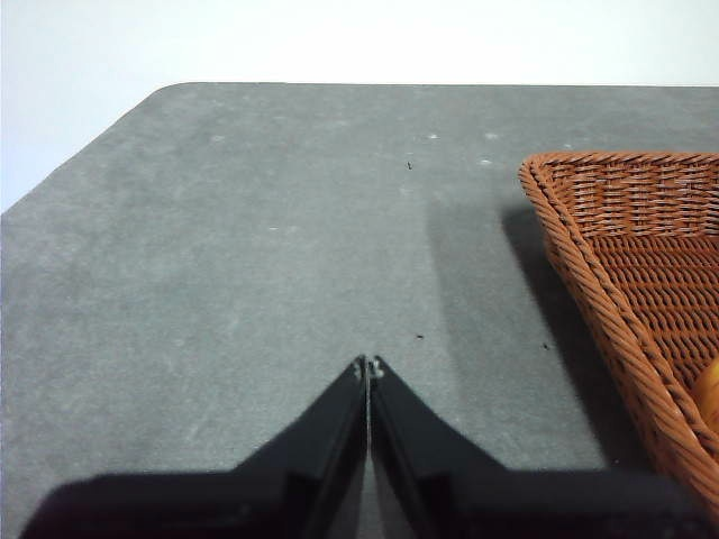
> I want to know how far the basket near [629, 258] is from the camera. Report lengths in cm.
35.1 centimeters
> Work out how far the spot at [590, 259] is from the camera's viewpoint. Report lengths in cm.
25.7 centimeters
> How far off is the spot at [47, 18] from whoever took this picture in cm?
65.4 centimeters
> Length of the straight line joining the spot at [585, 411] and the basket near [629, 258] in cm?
13.9 centimeters
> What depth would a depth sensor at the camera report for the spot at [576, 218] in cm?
37.3 centimeters
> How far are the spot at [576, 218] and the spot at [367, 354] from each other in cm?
19.3 centimeters
